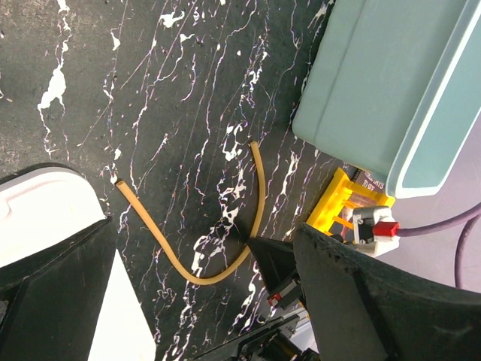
The forward distance from the fingertips along the gripper's axis to the teal bin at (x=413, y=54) is 0.192 metres.
The off-center distance of the teal bin from the gripper centerline is 0.187 metres to the right.
